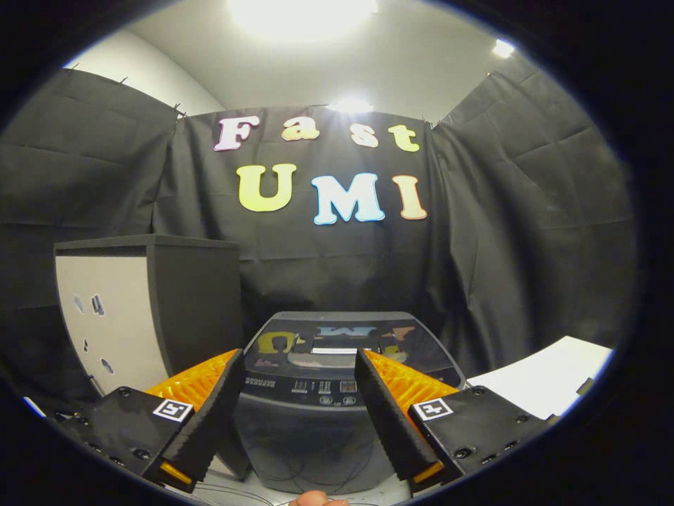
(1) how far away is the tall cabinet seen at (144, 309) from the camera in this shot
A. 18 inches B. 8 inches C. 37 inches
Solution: B
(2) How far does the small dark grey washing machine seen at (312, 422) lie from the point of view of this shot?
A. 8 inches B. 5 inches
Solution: A
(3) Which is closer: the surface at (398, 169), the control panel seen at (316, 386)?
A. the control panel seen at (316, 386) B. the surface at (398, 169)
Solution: A
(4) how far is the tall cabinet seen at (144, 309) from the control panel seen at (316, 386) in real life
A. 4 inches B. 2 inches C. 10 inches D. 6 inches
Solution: C
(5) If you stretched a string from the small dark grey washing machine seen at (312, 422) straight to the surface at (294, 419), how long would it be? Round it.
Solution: 1 inch
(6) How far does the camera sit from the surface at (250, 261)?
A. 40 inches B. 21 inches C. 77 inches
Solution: A
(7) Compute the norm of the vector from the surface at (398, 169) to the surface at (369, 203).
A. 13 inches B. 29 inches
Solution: A
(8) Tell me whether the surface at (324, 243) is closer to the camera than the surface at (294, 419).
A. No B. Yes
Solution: A
